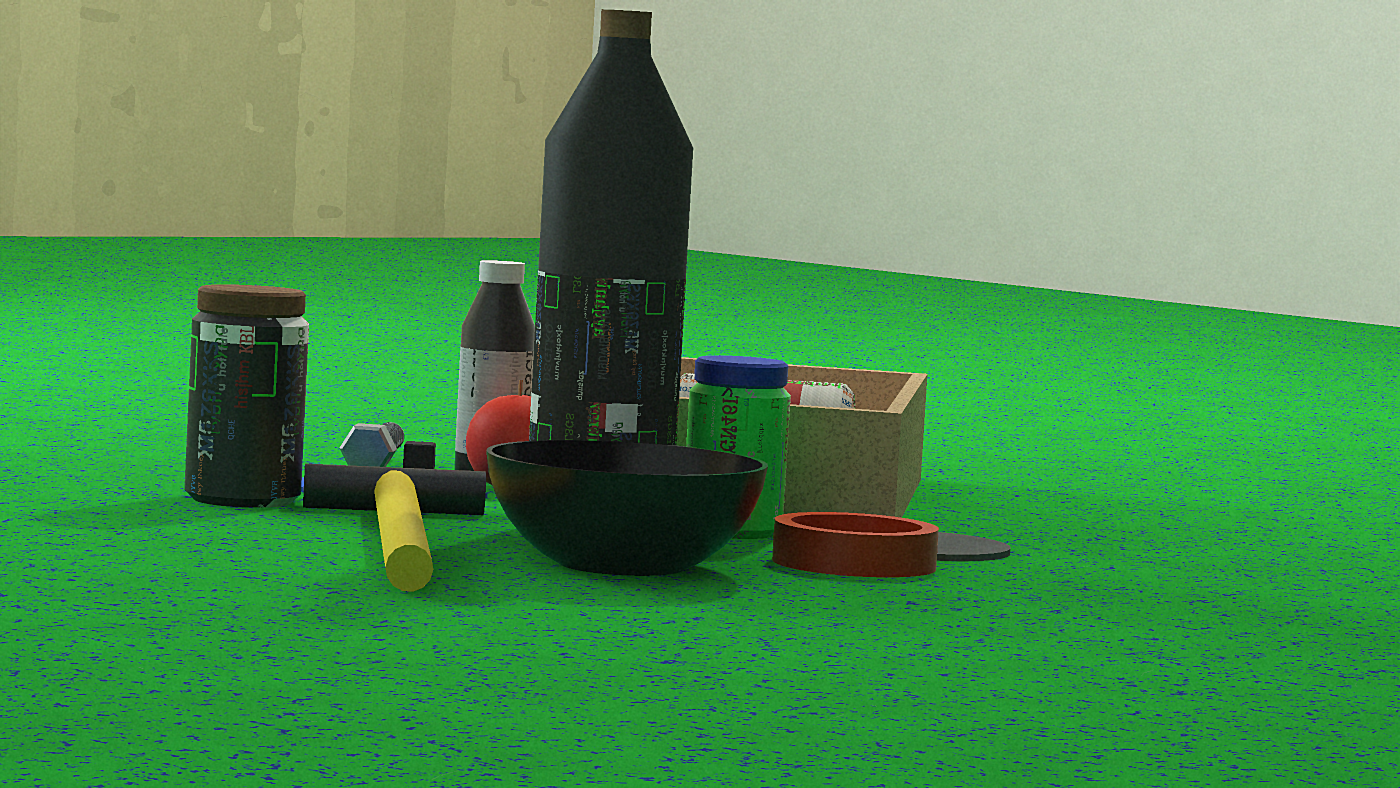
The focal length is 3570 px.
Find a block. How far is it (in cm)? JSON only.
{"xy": [419, 455], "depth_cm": 236.7}
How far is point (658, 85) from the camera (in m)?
2.101
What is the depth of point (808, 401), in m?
2.325
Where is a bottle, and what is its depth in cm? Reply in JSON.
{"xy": [613, 251], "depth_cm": 207.9}
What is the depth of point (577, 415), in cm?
209.0
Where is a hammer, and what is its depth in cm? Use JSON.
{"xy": [397, 507], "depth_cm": 200.4}
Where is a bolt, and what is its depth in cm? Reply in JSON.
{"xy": [372, 444], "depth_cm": 235.5}
